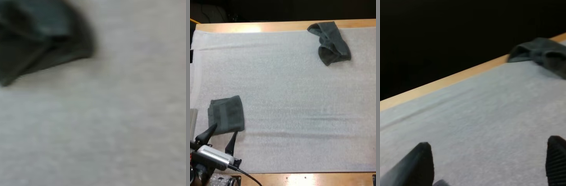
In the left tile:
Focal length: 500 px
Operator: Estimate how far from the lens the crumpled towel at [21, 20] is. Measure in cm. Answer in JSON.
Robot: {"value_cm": 60.7}
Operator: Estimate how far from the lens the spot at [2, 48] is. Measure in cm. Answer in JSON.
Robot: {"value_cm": 60.1}
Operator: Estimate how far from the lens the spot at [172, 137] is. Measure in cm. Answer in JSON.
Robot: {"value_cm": 48.6}
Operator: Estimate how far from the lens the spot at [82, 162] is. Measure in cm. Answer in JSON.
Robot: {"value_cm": 48.4}
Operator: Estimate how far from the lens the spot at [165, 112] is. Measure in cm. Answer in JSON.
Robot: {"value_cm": 51.0}
